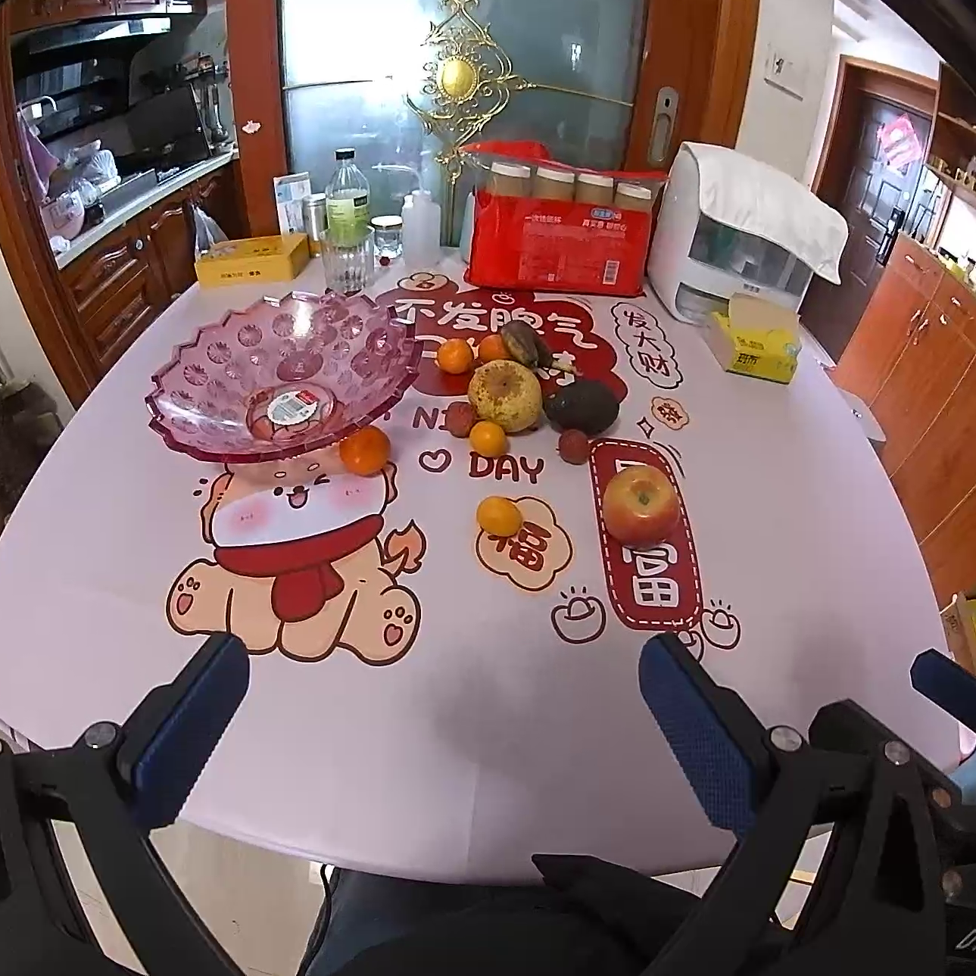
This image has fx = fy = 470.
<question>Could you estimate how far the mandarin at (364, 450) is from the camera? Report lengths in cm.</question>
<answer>About 39.8 centimeters from the camera.</answer>
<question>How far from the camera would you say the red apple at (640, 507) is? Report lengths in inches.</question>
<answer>13.8 inches.</answer>
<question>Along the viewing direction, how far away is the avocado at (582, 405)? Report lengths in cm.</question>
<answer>The depth is 42.2 centimeters.</answer>
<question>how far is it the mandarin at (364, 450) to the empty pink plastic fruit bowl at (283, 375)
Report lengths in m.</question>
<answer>Around 0.186 meters.</answer>
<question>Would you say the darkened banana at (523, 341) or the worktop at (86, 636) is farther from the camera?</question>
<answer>I'd go with the darkened banana.</answer>
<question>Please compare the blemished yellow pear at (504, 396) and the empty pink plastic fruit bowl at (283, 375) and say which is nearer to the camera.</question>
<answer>Pretty sure it's the blemished yellow pear.</answer>
